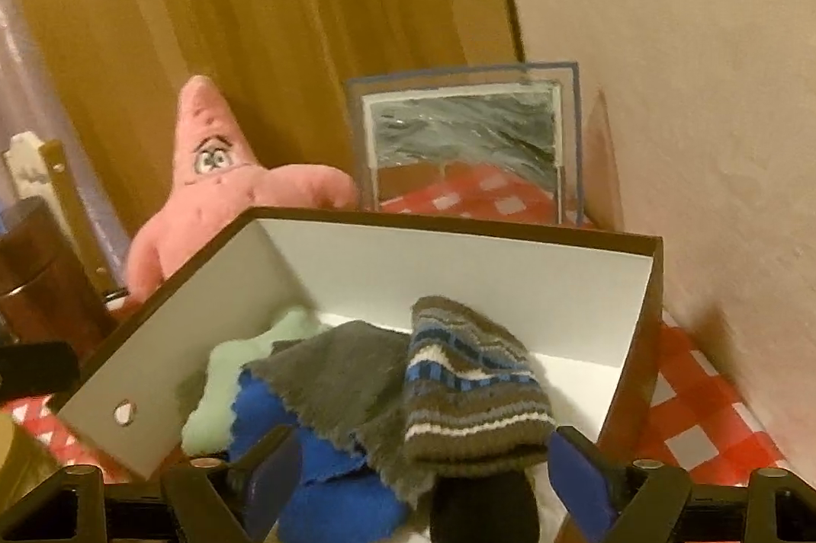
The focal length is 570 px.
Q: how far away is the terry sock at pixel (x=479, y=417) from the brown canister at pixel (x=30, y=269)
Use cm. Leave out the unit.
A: 46
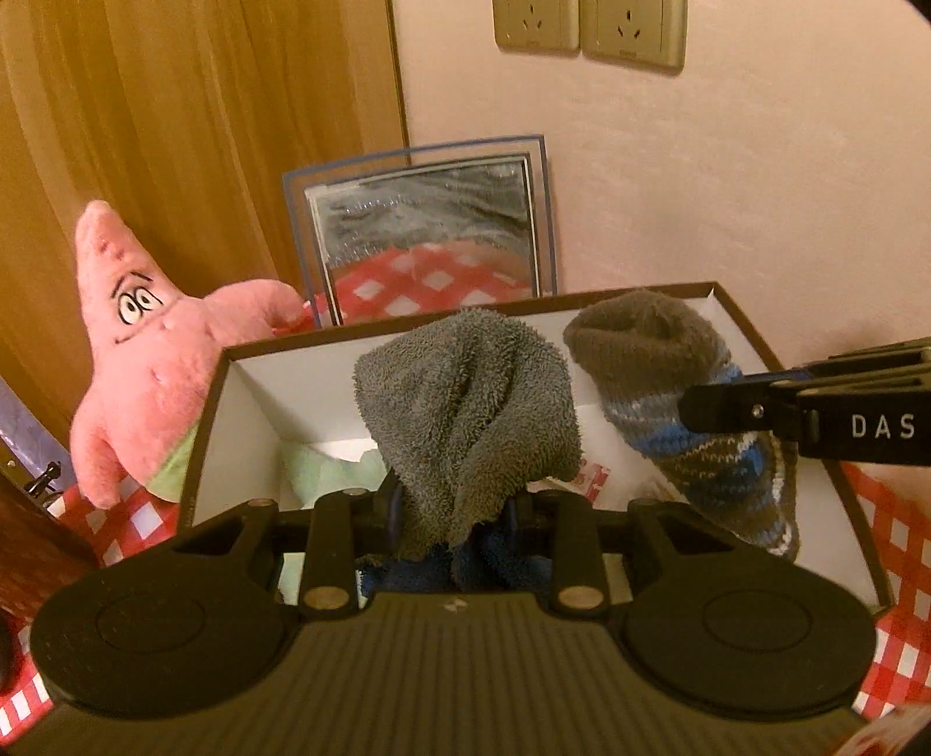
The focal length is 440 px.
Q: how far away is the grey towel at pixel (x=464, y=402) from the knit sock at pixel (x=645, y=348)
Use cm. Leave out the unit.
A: 8
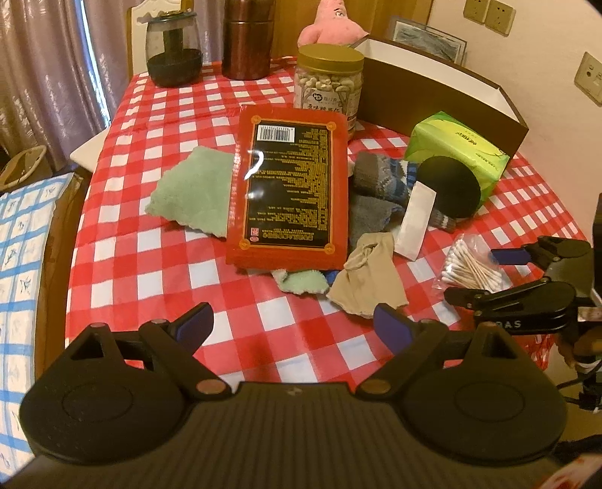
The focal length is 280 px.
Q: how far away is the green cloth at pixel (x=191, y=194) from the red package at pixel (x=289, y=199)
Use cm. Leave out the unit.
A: 10
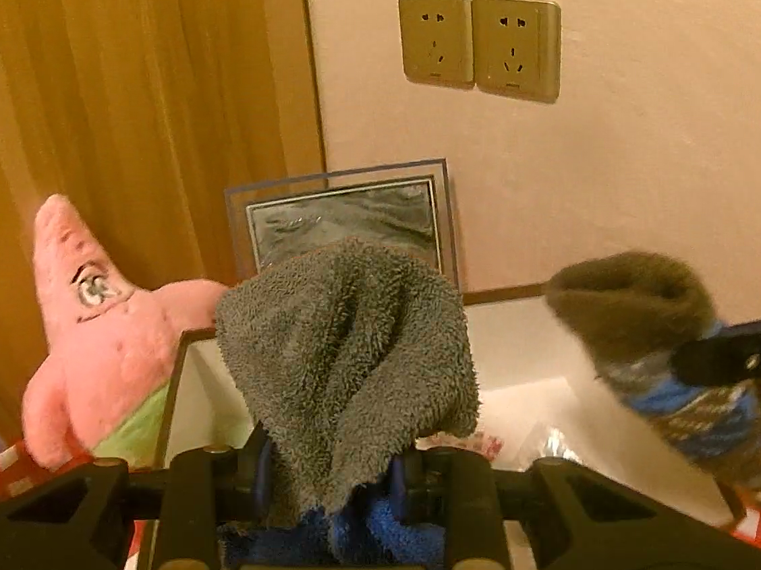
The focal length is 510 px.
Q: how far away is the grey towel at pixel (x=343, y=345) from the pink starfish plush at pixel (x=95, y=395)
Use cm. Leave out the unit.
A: 30
